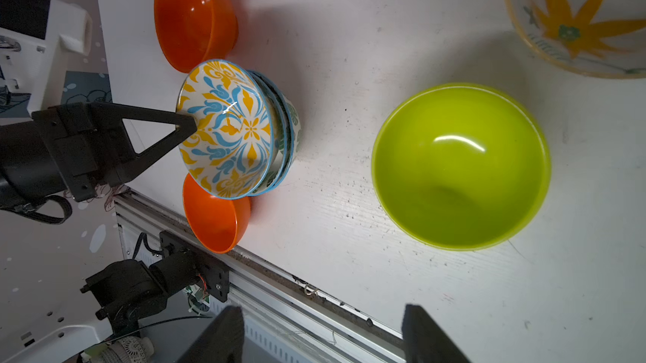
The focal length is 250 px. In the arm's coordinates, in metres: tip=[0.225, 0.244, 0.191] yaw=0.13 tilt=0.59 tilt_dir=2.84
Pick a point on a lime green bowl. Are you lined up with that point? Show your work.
Lime green bowl: pixel (460, 166)
Where the gripper would land: (409, 206)
Error right in the image ≈ 0.032 m
Error up in the image ≈ 0.030 m
Image right, in the arm's axes = (cos(yaw), sin(yaw)) = (cos(0.13), sin(0.13)) = (0.992, 0.130)
Image up, in the arm's axes = (-sin(yaw), cos(yaw)) = (-0.130, 0.992)
Move = error right * image right + error up * image up = 0.032 * (0.992, 0.130) + 0.030 * (-0.130, 0.992) = (0.028, 0.034) m
Target = tip + move = (0.225, 0.244) + (0.028, 0.034) = (0.253, 0.278) m
Distance to move = sqrt(0.028^2 + 0.034^2) = 0.044 m
Lined up (within 0.02 m)? 0.044 >= 0.02, so no
